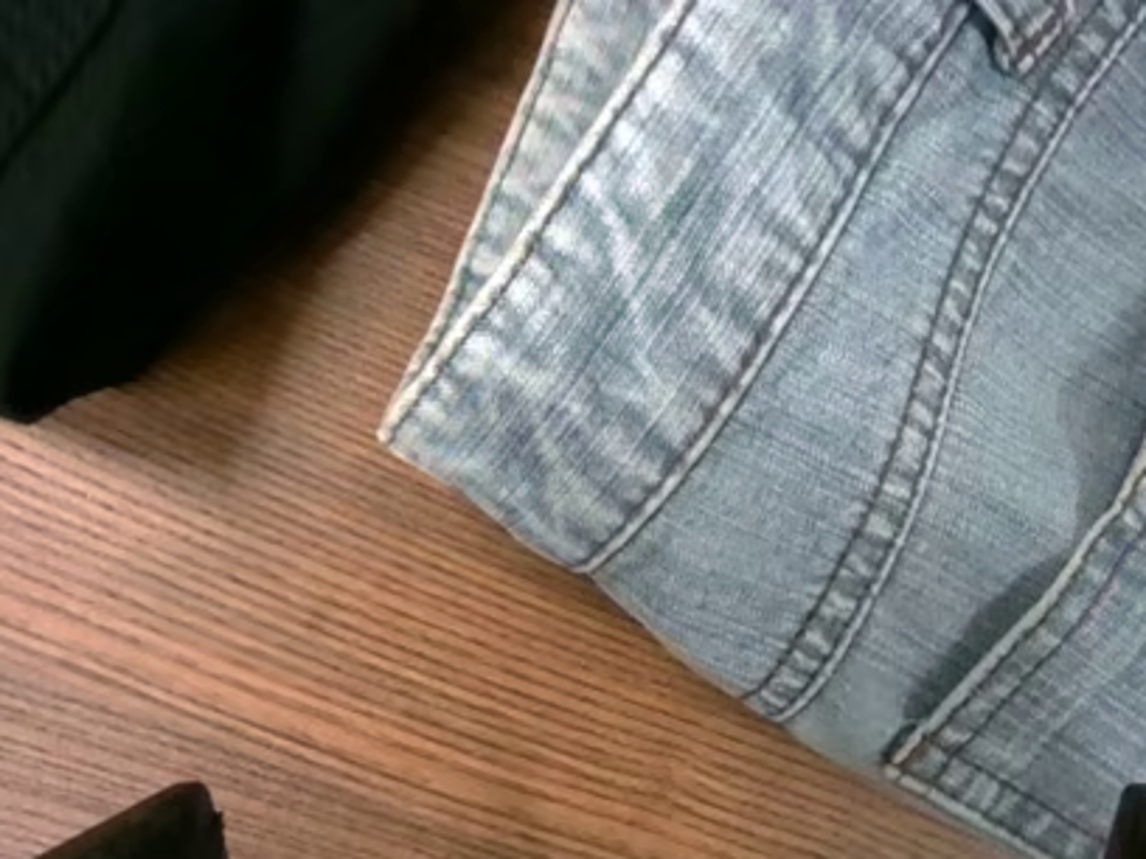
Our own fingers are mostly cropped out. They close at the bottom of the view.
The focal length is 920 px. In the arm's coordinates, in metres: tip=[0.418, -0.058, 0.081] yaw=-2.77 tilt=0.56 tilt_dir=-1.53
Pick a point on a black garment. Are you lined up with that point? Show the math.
Black garment: pixel (49, 155)
Spot straight below the gripper: (576, 706)
Gap right in the picture ~ -0.078 m
Gap up in the picture ~ 0.083 m
Picture right, in the arm's axes = (cos(yaw), sin(yaw)) = (cos(-2.77), sin(-2.77)) = (-0.932, -0.363)
Picture up, in the arm's axes = (-sin(yaw), cos(yaw)) = (0.363, -0.932)
Move = gap right * picture right + gap up * picture up = -0.078 * (-0.932, -0.363) + 0.083 * (0.363, -0.932) = (0.103, -0.049) m
Target = tip + move = (0.418, -0.058) + (0.103, -0.049) = (0.521, -0.107) m
Distance to move = sqrt(0.103**2 + (-0.049)**2) = 0.114 m
Lined up (within 0.02 m)? 0.114 >= 0.02, so no
